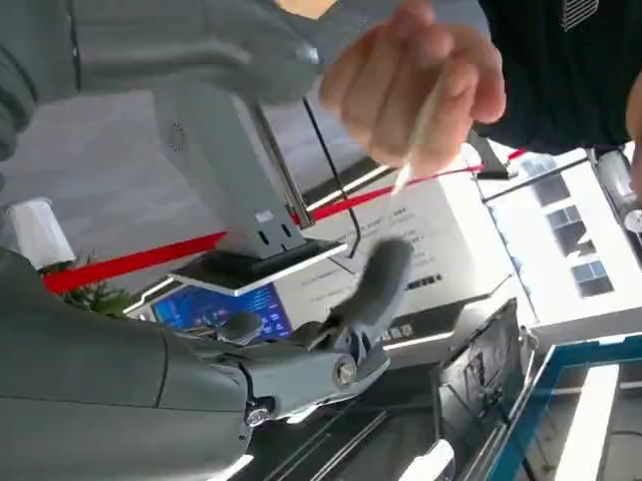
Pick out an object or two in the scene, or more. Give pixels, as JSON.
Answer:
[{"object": "card", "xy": [418, 136]}]

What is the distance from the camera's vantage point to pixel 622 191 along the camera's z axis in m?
1.644

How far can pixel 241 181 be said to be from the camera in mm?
1331

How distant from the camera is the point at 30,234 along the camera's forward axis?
2.438m

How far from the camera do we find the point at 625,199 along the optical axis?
1640 mm
